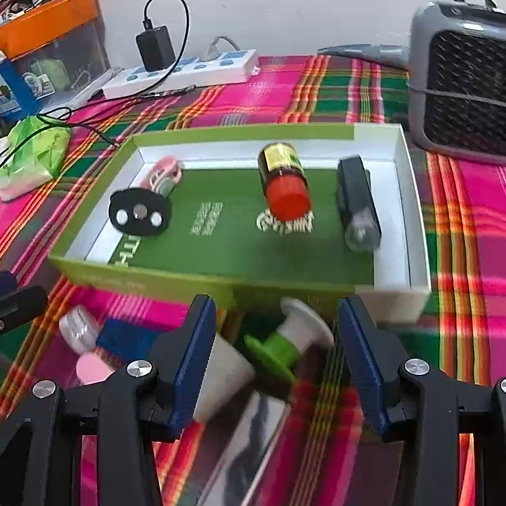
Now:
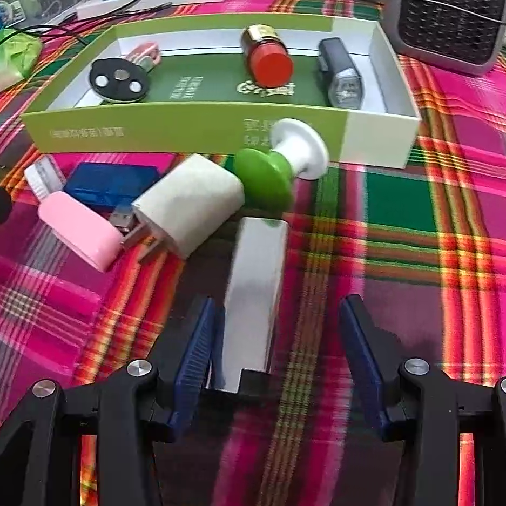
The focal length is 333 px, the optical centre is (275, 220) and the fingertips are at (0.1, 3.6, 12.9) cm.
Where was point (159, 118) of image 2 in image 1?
[175, 284]
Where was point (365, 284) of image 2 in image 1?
[358, 451]
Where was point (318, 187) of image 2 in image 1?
[326, 357]
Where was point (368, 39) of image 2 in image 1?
[392, 148]
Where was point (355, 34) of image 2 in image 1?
[378, 141]
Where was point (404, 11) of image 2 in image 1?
[429, 109]
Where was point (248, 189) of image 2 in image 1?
[257, 368]
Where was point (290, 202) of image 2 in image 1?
[295, 381]
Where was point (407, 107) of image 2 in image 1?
[423, 264]
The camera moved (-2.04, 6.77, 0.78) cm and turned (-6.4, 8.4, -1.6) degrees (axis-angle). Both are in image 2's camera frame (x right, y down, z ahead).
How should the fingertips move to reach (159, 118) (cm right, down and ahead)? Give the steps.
Same point in image 1: (175, 284)
Lens distortion: too large to triangulate
Estimated depth ≈ 16.1 cm
Right of the camera ≈ -6.1 cm
Down from the camera ≈ -5.4 cm
From the fingertips = (right, down, depth) − fingertips = (-6.1, -5.4, 16.1) − (0.1, 3.6, 12.9) = (-6.2, -9.0, 3.2) cm
Would closing now pinch that exact spot? no
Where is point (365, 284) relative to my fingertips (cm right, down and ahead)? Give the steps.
Same point in image 1: (358, 451)
Lens distortion: too large to triangulate
Estimated depth ≈ 13.3 cm
Right of the camera ≈ 3.7 cm
Down from the camera ≈ 2.7 cm
From the fingertips = (right, down, depth) − fingertips = (3.7, 2.7, 13.3) − (0.1, 3.6, 12.9) = (3.6, -0.9, 0.4) cm
Would closing now pinch that exact spot? maybe
